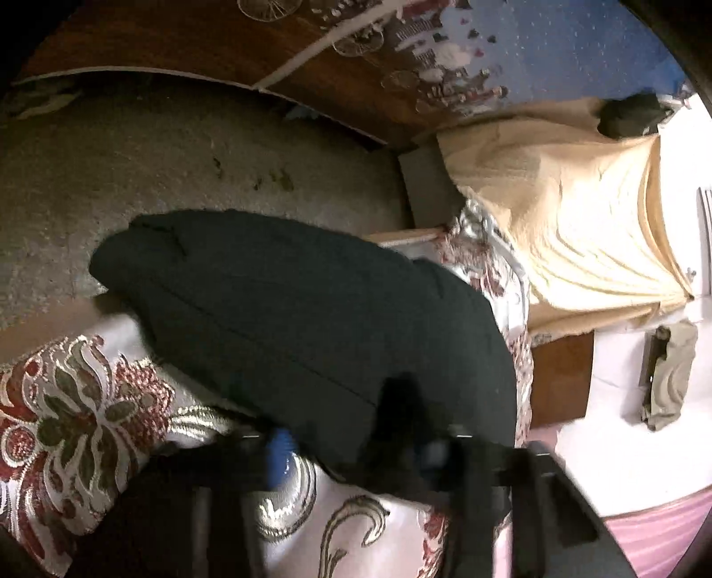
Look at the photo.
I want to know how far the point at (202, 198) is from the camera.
approx. 0.459 meters
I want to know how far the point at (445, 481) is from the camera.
approx. 0.072 meters
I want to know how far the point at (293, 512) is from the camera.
approx. 0.081 meters
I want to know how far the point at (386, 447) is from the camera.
approx. 0.102 meters
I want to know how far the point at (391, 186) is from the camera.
approx. 1.087 meters
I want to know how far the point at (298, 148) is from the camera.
approx. 0.676 meters
